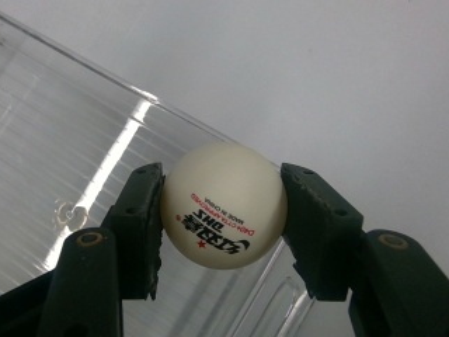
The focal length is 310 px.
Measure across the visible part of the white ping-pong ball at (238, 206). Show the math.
True size ≈ 3.7 cm
Opposite edges: (162, 206), (286, 206)
Size in pixels = 286 − 162 = 124 px
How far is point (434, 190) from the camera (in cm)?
19.3
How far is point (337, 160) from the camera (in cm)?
19.8
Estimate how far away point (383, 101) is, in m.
0.20
